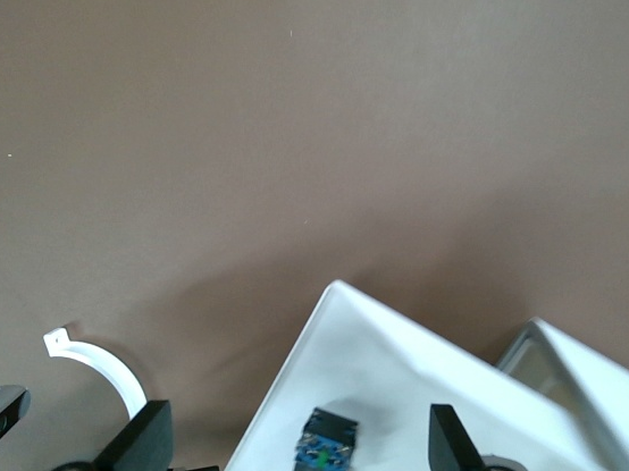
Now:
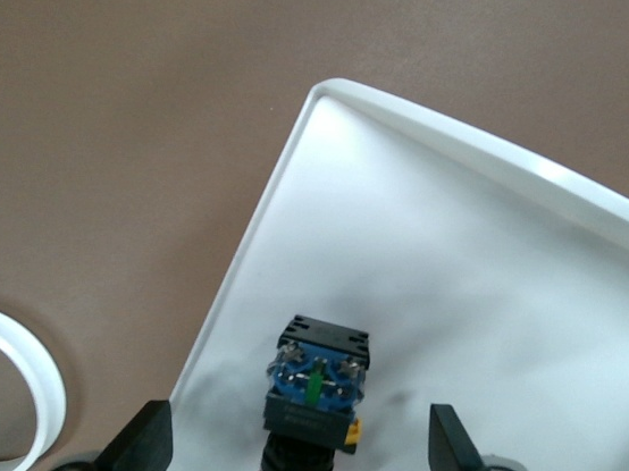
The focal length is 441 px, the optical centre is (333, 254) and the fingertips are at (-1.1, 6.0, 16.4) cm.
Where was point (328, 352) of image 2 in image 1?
[331, 441]
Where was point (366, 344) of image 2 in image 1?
[354, 433]
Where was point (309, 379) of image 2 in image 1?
[319, 454]
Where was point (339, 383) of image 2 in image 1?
[336, 458]
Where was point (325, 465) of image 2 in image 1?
out of view
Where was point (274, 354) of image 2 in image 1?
[300, 435]
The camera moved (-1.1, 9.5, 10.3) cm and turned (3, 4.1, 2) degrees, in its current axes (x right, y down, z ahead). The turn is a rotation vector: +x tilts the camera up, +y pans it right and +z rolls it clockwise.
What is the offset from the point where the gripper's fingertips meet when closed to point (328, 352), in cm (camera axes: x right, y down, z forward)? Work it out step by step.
In image 1: (331, 441)
Lens distortion: small
With the camera's turn undone = (331, 441) rotated by (-3, -4.1, -2) degrees = (306, 470)
Parallax in y = 470 − 352 = 118 px
Pixels from centre = 470 − 254 = 216 px
Depth = (focal length × move down − pixels from centre × move ahead) ÷ parallax = (441 × 9.5 − 216 × 10.3) ÷ 118 = (4189.5 − 2224.8) ÷ 118 = 1964.7 ÷ 118 = 16.7 cm
Right of the camera = (x − centre x) × depth ÷ focal length = (328 − 333) × 16.7 ÷ 441 = -0.2 cm
Down from the camera = (y − centre y) × depth ÷ focal length = (352 − 254) × 16.7 ÷ 441 = 3.7 cm
Offset = (right, down, depth) − fingertips = (-0.2, 3.7, 16.7) − (-1.1, 6.0, 16.4) = (0.9, -2.3, 0.3) cm
Would the fingertips close on that exact spot? no
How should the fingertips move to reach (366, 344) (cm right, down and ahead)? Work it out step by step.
In image 1: (354, 433)
Lens distortion: small
With the camera's turn undone = (354, 433) rotated by (-3, -4.1, -2) degrees = (329, 460)
Parallax in y = 460 − 344 = 116 px
Pixels from centre = 460 − 254 = 206 px
Depth = (focal length × move down − pixels from centre × move ahead) ÷ parallax = (441 × 9.5 − 206 × 10.3) ÷ 116 = (4189.5 − 2121.8) ÷ 116 = 2067.7 ÷ 116 = 17.8 cm
Right of the camera = (x − centre x) × depth ÷ focal length = (366 − 333) × 17.8 ÷ 441 = 1.3 cm
Down from the camera = (y − centre y) × depth ÷ focal length = (344 − 254) × 17.8 ÷ 441 = 3.6 cm
Offset = (right, down, depth) − fingertips = (1.3, 3.6, 17.8) − (-1.1, 6.0, 16.4) = (2.4, -2.4, 1.4) cm
Would the fingertips close on that exact spot? no
